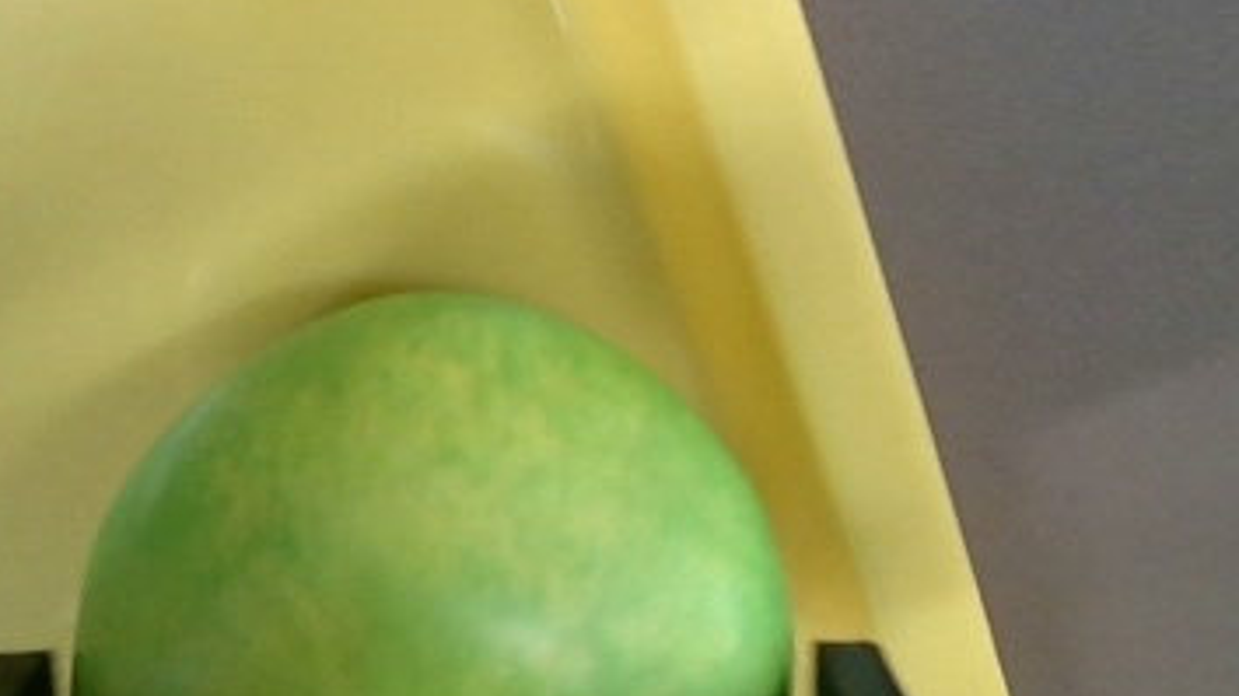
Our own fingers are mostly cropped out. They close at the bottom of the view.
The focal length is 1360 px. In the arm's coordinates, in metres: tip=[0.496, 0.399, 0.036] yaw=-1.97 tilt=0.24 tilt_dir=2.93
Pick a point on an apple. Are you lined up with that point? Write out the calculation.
Apple: at (435, 655)
Where the gripper would land: (437, 680)
Gap right in the image ≈ 0.000 m
Gap up in the image ≈ 0.027 m
Image right, in the arm's axes = (cos(yaw), sin(yaw)) = (cos(-1.97), sin(-1.97)) = (-0.389, -0.921)
Image up, in the arm's axes = (-sin(yaw), cos(yaw)) = (0.921, -0.389)
Move = gap right · image right + gap up · image up = 0.000 · (-0.389, -0.921) + 0.027 · (0.921, -0.389) = (0.025, -0.011) m
New position = tip + move = (0.496, 0.399) + (0.025, -0.011) = (0.521, 0.388) m
Length of the move = √(0.025² + (-0.011)²) = 0.027 m
Lined up (within 0.02 m)? 0.027 ≥ 0.02, so no
